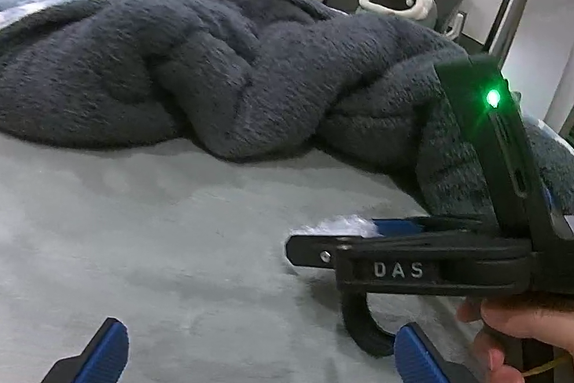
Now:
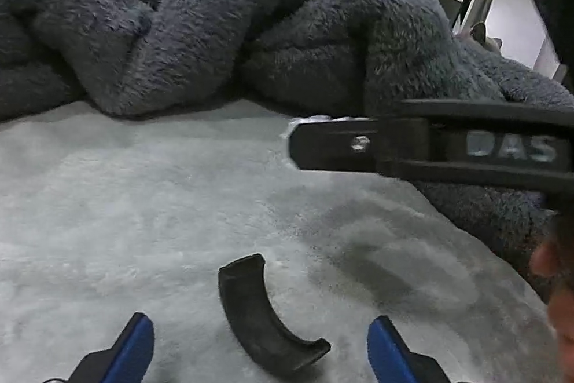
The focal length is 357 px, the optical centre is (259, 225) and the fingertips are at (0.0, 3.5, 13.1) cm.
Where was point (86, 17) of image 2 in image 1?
[211, 72]
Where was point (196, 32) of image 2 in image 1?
[299, 98]
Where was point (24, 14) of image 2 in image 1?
[151, 58]
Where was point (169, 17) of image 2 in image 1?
[274, 80]
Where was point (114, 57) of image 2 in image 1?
[228, 109]
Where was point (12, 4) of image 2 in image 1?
[146, 48]
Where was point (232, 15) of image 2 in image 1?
[328, 87]
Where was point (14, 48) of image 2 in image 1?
[138, 87]
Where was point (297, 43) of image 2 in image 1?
[372, 113]
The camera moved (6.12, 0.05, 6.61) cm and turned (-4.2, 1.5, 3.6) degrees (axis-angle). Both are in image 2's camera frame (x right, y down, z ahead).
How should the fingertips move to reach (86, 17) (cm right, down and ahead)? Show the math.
Match in image 1: (211, 72)
Lens distortion: too large to triangulate
Depth ≈ 18.7 cm
Right of the camera ≈ -11.5 cm
Down from the camera ≈ -13.9 cm
From the fingertips = (right, down, depth) - fingertips = (-11.5, -13.9, 18.7) - (0.0, 3.5, 13.1) = (-11.5, -17.4, 5.6) cm
Would the fingertips close on that exact spot? no
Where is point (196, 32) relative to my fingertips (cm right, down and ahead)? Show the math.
Match in image 1: (299, 98)
Lens distortion: too large to triangulate
Depth ≈ 21.5 cm
Right of the camera ≈ -4.3 cm
Down from the camera ≈ -13.1 cm
From the fingertips = (right, down, depth) - fingertips = (-4.3, -13.1, 21.5) - (0.0, 3.5, 13.1) = (-4.3, -16.6, 8.4) cm
Would the fingertips close on that exact spot? no
